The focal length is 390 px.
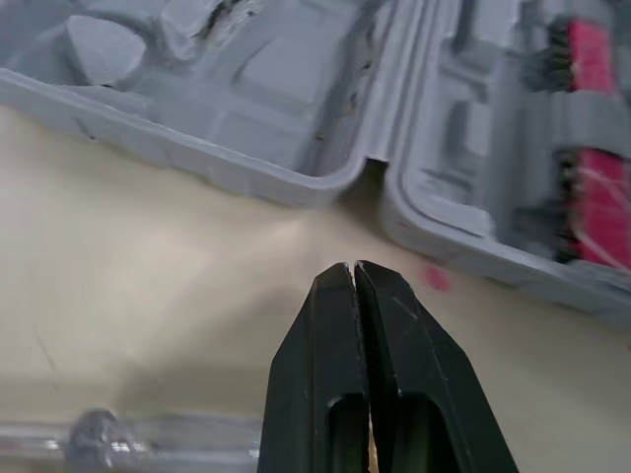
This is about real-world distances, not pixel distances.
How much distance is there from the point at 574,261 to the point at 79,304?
14.1 centimetres

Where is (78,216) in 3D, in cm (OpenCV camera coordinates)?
(-6.9, -0.6, 11.2)

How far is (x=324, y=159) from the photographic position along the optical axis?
0.13 meters

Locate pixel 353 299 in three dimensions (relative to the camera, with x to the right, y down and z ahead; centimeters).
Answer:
(0.7, 1.2, 7.4)

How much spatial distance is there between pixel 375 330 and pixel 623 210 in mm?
107

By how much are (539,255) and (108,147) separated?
139 mm

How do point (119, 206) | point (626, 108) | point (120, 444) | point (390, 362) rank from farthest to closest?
1. point (626, 108)
2. point (119, 206)
3. point (120, 444)
4. point (390, 362)

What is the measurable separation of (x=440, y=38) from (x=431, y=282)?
0.10 metres

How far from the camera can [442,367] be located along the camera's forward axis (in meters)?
0.06

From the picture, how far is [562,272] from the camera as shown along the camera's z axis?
0.369ft

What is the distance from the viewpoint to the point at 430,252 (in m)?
0.12

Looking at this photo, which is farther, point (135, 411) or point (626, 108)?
point (626, 108)

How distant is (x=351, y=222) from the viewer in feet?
0.42

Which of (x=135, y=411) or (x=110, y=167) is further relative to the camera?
(x=110, y=167)

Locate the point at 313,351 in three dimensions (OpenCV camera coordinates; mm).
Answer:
(0, 18, 63)

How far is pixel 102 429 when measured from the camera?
0.09 m

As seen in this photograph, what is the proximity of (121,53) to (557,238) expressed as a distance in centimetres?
15.3

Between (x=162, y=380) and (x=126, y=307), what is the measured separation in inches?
0.90

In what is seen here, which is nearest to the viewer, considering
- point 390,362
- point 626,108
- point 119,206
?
point 390,362

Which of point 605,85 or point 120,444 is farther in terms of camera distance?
point 605,85

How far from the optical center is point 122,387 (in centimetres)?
9.6

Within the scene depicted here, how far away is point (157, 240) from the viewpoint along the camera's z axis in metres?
0.11

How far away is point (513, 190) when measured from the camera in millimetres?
133
